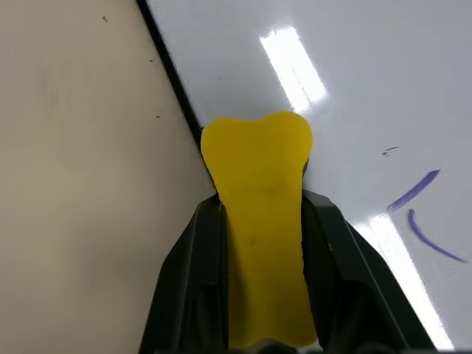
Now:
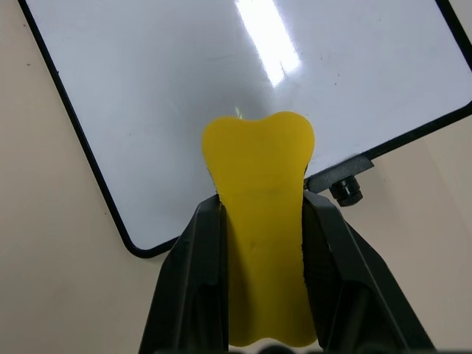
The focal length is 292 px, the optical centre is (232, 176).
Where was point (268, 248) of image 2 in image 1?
moved
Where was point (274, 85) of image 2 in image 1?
out of view
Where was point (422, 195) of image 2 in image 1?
out of view
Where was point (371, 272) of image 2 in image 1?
on the gripper
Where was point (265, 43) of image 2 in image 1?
out of view
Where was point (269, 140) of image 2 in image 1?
moved
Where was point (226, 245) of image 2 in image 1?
on the gripper
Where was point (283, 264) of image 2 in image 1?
moved
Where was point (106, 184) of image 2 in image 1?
hidden
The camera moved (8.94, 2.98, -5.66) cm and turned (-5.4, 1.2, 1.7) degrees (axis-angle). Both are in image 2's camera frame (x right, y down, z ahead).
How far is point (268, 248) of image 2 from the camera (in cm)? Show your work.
Match in image 1: it moved, so can't triangulate
Estimated depth ~ 8.1 cm
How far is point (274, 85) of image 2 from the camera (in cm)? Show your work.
Match in image 1: out of view, so can't triangulate
Estimated depth ~ 14.2 cm
